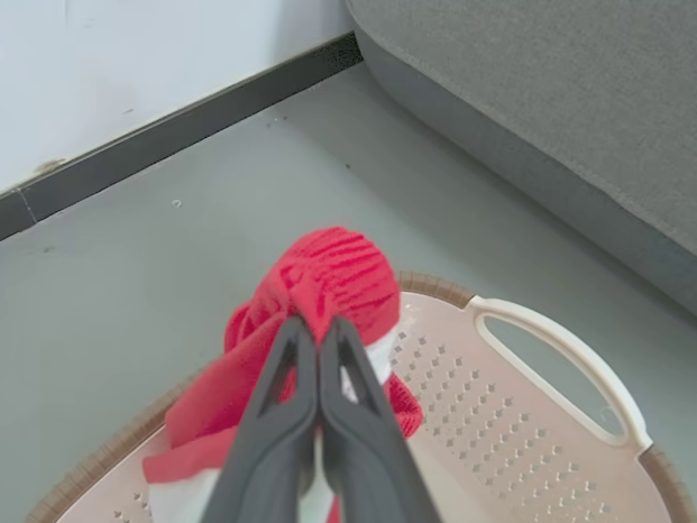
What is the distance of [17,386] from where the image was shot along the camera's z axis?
412 mm

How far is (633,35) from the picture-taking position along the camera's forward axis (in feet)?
1.139

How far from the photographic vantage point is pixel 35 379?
416 mm

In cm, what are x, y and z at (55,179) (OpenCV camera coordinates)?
(-26.5, -7.4, 48.7)

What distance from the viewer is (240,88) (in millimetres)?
573

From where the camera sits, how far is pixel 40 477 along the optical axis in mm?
375

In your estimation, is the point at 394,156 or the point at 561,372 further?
the point at 394,156

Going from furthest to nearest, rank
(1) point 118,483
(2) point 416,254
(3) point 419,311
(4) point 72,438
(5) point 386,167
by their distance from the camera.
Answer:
(5) point 386,167
(2) point 416,254
(4) point 72,438
(3) point 419,311
(1) point 118,483

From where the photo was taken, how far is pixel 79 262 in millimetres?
483

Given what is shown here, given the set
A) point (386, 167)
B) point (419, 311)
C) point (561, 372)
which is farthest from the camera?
point (386, 167)

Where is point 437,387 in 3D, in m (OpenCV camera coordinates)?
(0.056, 0.081, 0.354)

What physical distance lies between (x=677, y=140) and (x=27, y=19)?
1.498 feet

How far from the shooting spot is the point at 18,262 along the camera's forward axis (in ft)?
1.565

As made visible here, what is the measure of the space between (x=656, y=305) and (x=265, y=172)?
39.2 centimetres

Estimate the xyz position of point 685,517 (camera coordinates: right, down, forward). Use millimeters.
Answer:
(149, 114, 246)

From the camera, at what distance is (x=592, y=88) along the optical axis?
0.385m

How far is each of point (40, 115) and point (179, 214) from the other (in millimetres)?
145

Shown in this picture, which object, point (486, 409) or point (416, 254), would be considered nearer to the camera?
point (486, 409)

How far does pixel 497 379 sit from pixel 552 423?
36 mm

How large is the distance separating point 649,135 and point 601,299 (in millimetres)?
183

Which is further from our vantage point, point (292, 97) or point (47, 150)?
point (292, 97)

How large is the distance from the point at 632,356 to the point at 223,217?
1.261ft

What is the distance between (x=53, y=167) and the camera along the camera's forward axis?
48.2 centimetres
